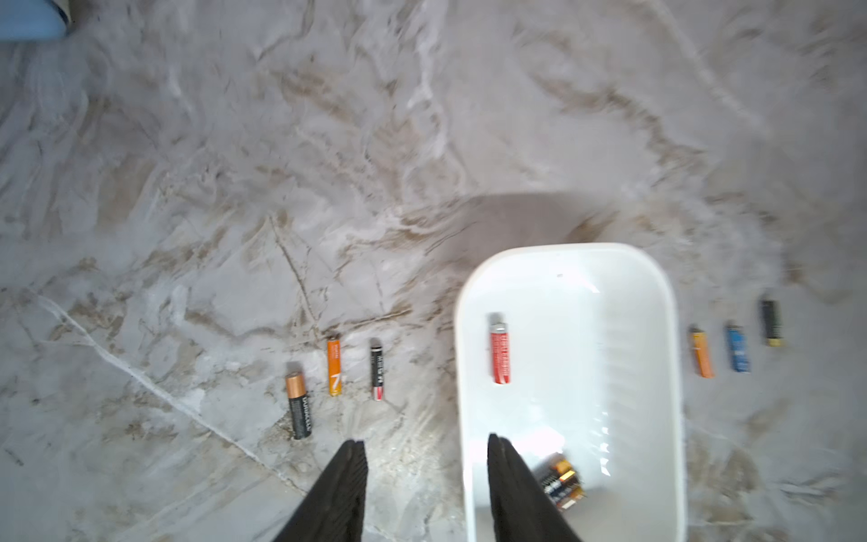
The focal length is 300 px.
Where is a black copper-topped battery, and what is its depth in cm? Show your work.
Pixel: (298, 406)
Endpoints: (294, 372), (304, 438)
Size in the image = sqrt((304 - 294)^2 + (438 - 372)^2) = 67 px
Physical size: about 5.0 cm
Distance from the camera = focal length * physical size / size in the image = 300 * 5.0 / 67 = 22.4 cm
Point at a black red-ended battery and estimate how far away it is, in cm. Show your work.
Pixel: (376, 373)
Endpoints: (377, 344), (377, 400)
Size in the image = 400 - 344 = 56 px
Physical size: about 4.4 cm
Distance from the camera = focal length * physical size / size in the image = 300 * 4.4 / 56 = 23.6 cm
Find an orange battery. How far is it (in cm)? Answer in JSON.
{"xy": [333, 366], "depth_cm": 24.6}
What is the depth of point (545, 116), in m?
0.27
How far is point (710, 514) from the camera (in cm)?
29.4
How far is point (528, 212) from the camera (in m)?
0.27
